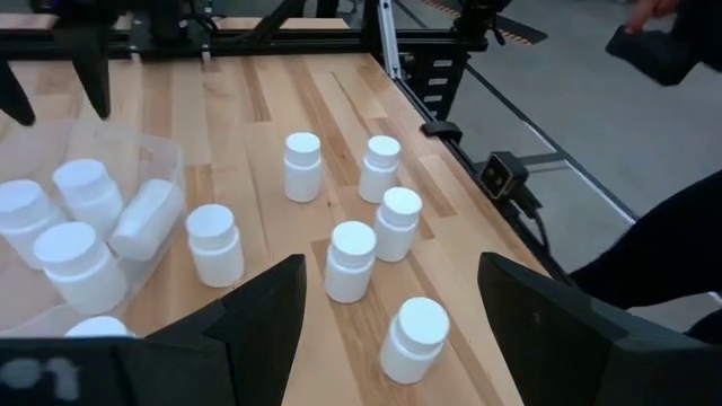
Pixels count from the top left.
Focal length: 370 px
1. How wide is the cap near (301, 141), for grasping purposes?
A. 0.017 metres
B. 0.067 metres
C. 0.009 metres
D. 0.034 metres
D
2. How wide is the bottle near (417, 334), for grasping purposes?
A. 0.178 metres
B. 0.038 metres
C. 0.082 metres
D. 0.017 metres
B
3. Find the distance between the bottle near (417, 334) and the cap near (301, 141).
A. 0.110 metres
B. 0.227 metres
B
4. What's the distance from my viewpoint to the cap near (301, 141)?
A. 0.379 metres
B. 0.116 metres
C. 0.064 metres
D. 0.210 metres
A
